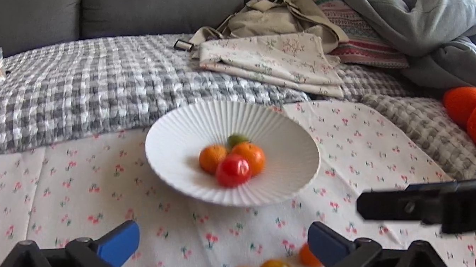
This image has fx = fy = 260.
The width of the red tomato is 4 cm.
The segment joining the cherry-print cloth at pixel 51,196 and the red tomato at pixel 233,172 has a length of 22 cm.
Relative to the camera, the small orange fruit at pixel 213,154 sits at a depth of 31 cm.
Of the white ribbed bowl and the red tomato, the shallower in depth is the red tomato.
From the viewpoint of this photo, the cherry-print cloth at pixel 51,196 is 27 cm away.
